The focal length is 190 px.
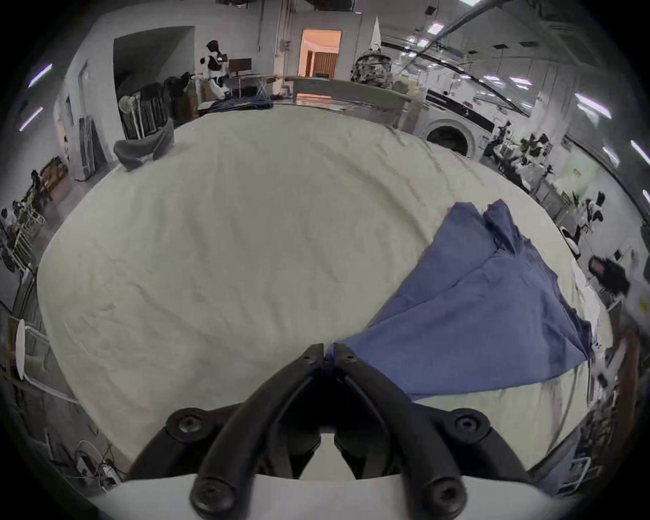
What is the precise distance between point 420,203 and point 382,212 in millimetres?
99

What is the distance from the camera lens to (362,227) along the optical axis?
25.6 centimetres

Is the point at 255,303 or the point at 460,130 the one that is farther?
the point at 460,130

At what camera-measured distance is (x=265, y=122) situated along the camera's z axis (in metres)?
0.495

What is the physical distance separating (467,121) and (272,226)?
5.059 ft

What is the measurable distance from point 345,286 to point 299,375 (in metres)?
0.132

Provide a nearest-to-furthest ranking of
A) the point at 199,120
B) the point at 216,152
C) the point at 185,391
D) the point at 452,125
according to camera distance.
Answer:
1. the point at 185,391
2. the point at 216,152
3. the point at 199,120
4. the point at 452,125

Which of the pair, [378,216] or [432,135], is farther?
[432,135]

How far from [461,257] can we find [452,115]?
1.350 m

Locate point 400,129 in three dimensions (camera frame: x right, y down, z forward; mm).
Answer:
(545, -955, 1124)

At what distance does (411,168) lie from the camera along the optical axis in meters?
0.412

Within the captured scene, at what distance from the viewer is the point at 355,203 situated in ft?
0.937

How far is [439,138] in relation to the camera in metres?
1.077

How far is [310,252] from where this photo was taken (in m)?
0.221

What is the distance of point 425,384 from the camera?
6.06 inches

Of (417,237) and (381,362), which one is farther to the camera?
(417,237)

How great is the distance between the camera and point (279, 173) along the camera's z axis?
1.002ft

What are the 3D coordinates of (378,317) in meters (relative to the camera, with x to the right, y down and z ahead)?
(0.056, 0.059, 0.190)

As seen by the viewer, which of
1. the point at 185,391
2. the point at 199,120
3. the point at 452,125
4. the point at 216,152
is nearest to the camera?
the point at 185,391

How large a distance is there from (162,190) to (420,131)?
150.7 centimetres

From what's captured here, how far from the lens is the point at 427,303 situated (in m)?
0.198

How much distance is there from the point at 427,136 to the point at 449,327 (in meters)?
1.469

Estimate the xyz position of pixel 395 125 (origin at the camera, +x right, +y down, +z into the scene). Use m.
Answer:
(0.510, -0.976, 1.113)
